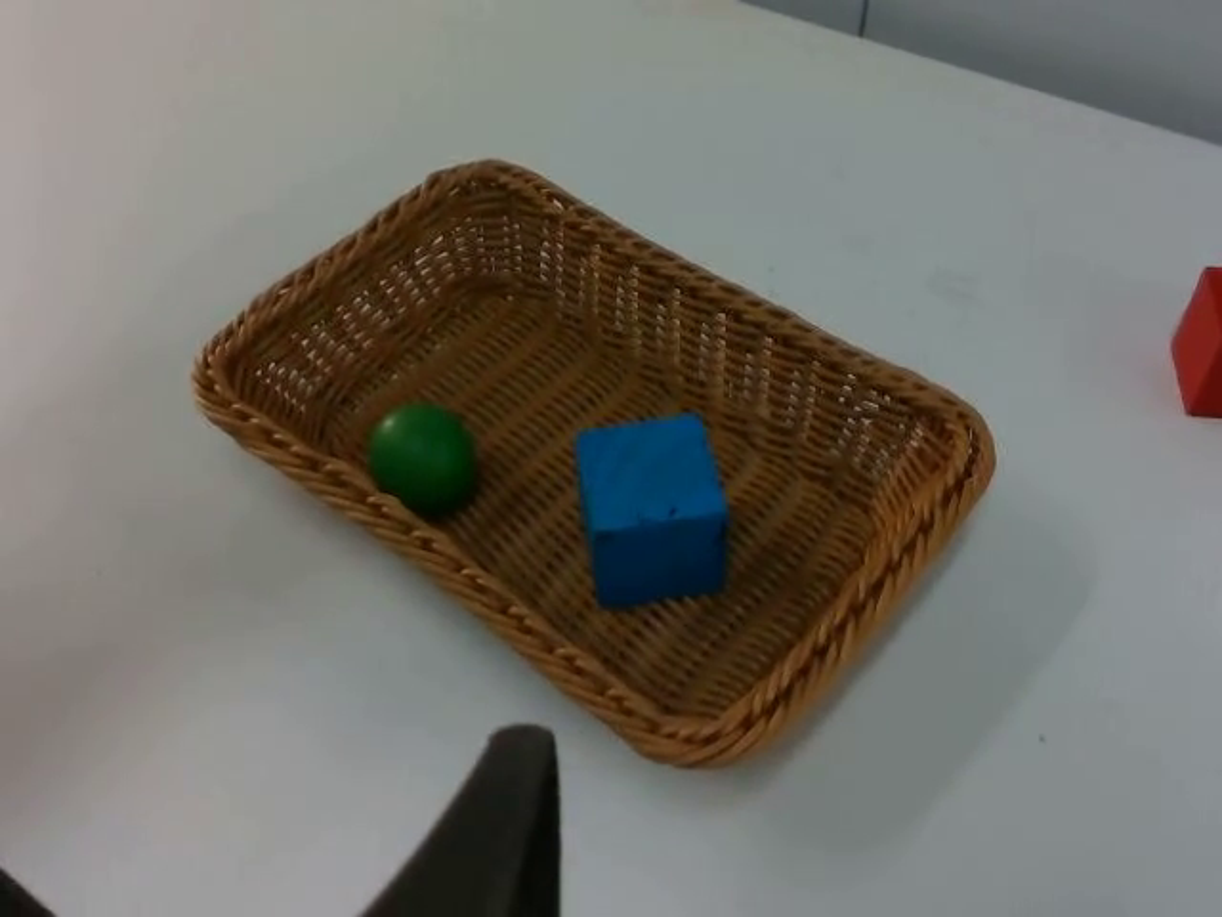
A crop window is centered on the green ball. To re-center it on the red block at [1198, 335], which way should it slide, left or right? right
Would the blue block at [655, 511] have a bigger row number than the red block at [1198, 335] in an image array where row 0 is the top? yes
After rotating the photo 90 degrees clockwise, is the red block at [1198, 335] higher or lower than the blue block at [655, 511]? lower
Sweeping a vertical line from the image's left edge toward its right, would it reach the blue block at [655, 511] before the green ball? no
